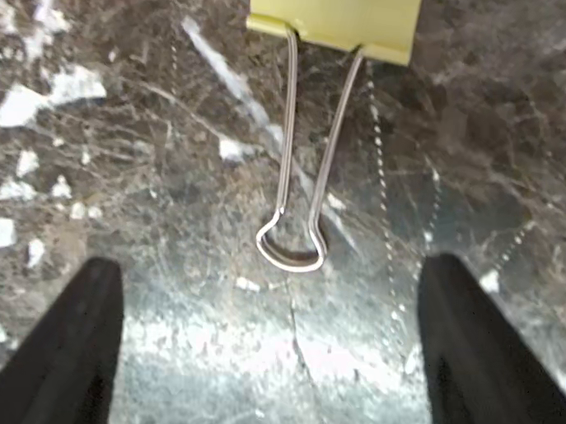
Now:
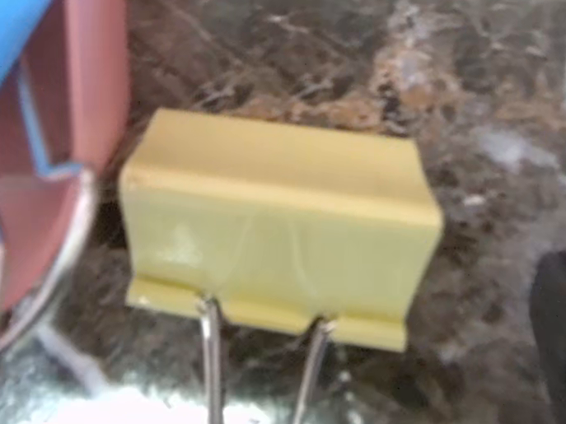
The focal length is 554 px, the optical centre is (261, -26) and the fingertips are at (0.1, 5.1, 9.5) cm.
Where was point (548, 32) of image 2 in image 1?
out of view
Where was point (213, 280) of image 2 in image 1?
[297, 17]
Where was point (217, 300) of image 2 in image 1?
[298, 27]
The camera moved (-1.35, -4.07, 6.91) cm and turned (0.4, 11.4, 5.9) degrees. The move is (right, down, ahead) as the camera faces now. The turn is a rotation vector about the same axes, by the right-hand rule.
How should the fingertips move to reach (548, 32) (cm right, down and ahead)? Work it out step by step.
Same point in image 1: out of view, so can't triangulate
Depth by eye ≈ 11.0 cm
Right of the camera = (x - centre x) * depth / focal length = (548 - 261) * 11.0 / 554 = 5.7 cm
Down from the camera = (y - centre y) * depth / focal length = (32 - (-26)) * 11.0 / 554 = 1.2 cm
Offset = (right, down, depth) - fingertips = (5.7, 1.2, 11.0) - (0.1, 5.1, 9.5) = (5.6, -3.9, 1.5) cm
Would the fingertips close on that exact spot? no
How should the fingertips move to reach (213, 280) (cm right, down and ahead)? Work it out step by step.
Same point in image 1: (297, 17)
Lens distortion: small
Without the rotation = (297, 17) rotated by (-0.4, -11.4, -5.9) degrees = (191, 23)
Shift in y = 23 - 280 = -257 px
Pixels from centre = 23 - (-26) = 49 px
Depth = (focal length * move down - pixels from centre * move ahead) / shift = (554 * (-4.07) - 49 * 6.91) / (-257) = (-2254.78 - 338.59) / (-257) = -2593.37 / (-257) = 10.1 cm
Right of the camera ≈ -0.9 cm
Down from the camera ≈ 5.2 cm
Offset = (right, down, depth) - fingertips = (-0.9, 5.2, 10.1) - (0.1, 5.1, 9.5) = (-1.0, 0.1, 0.6) cm
Would the fingertips close on that exact spot? yes
